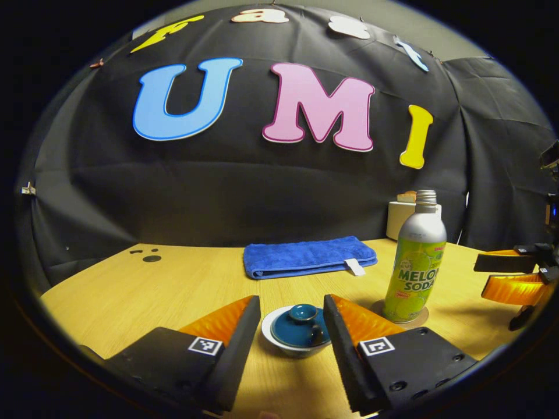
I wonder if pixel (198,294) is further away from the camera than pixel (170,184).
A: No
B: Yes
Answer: A: No
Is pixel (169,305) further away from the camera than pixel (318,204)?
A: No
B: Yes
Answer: A: No
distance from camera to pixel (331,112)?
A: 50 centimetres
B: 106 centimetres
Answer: A: 50 centimetres
